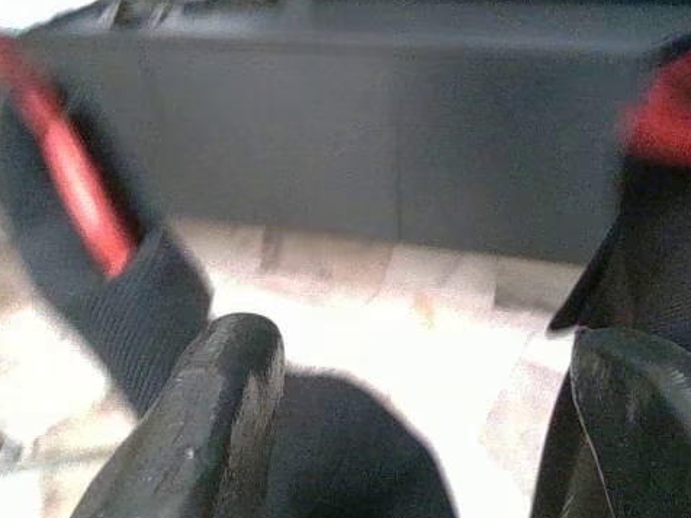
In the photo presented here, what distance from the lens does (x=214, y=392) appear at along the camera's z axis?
0.07 m

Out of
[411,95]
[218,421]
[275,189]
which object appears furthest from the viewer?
[275,189]

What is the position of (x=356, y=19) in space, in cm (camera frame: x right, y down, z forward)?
(1.6, -33.0, 82.4)

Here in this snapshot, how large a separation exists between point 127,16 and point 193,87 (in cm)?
13.7

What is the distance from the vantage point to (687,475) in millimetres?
64

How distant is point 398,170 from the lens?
0.88 metres

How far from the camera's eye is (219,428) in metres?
0.06

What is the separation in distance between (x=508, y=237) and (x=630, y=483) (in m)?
0.84

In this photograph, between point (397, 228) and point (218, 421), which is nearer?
point (218, 421)

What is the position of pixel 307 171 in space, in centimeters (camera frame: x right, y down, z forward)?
(-5.9, -13.6, 93.6)

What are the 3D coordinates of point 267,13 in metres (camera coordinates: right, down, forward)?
(-0.110, -0.349, 0.858)

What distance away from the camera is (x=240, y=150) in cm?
95.0

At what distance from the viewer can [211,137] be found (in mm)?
952

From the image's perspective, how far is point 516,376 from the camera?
1017mm

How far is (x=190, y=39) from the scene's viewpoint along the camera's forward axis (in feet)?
2.82

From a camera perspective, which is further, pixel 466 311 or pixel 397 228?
pixel 466 311

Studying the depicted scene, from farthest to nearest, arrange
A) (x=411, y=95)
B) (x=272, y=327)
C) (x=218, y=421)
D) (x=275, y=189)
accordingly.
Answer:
(x=275, y=189) > (x=411, y=95) > (x=272, y=327) > (x=218, y=421)

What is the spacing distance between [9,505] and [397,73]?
88.4 centimetres

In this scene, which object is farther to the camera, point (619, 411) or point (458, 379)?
point (458, 379)

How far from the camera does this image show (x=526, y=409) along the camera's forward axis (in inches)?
37.94

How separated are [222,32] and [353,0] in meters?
0.20

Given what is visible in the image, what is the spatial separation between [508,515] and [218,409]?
0.89 metres

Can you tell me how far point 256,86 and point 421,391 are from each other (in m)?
0.57
